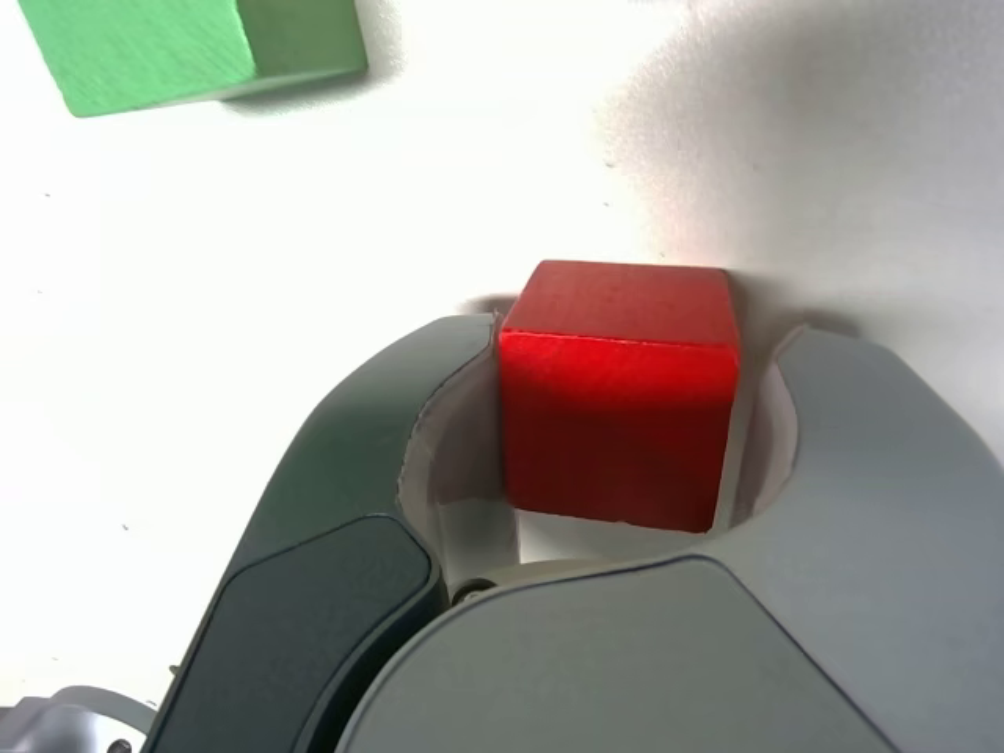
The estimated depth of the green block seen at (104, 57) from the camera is 10.1 cm.
